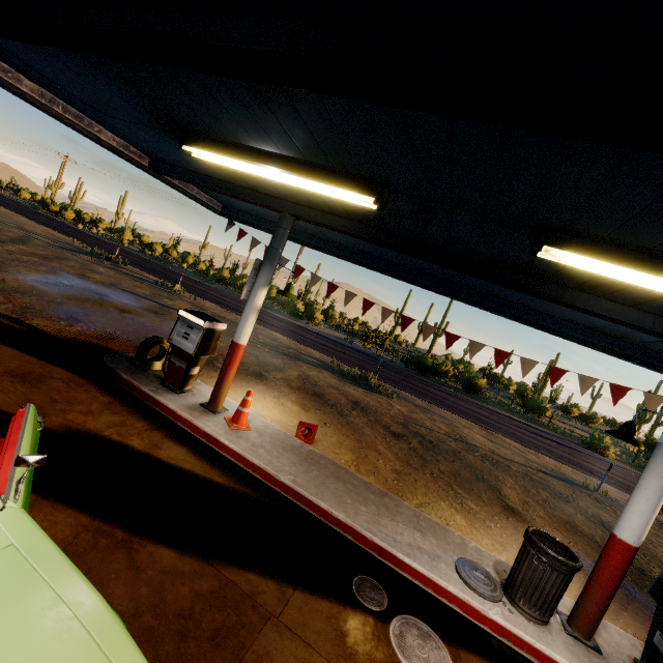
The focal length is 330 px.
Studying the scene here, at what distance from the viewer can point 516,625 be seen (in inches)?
156

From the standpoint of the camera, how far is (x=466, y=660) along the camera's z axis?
347cm

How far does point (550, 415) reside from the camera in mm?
24250

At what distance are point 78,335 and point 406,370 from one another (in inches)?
830

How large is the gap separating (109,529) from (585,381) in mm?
7645

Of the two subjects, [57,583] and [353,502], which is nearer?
[57,583]

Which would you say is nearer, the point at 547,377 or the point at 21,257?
the point at 21,257

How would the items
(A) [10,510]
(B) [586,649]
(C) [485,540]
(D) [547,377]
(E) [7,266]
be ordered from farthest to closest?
(D) [547,377] → (E) [7,266] → (C) [485,540] → (B) [586,649] → (A) [10,510]

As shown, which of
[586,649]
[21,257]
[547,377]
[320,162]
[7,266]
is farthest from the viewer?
[547,377]

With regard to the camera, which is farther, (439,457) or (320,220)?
(439,457)

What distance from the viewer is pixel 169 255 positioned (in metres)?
55.8

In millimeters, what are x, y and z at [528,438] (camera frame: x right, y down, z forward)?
(9344, 5076, 15695)

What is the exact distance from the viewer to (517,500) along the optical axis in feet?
26.4

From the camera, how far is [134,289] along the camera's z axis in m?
15.1

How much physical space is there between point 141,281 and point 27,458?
1796 centimetres

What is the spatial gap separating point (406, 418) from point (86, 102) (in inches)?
434

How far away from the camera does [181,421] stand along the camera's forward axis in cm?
566

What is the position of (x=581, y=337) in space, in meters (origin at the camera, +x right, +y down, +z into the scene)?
(4.78, 0.11, 6.34)

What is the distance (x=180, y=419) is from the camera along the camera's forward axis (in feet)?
18.6

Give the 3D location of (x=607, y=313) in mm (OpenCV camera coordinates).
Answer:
(3539, -232, 4250)

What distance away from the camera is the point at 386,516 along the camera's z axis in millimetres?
5121

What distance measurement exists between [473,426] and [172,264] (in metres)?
36.2

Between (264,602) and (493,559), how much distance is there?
3.81 meters
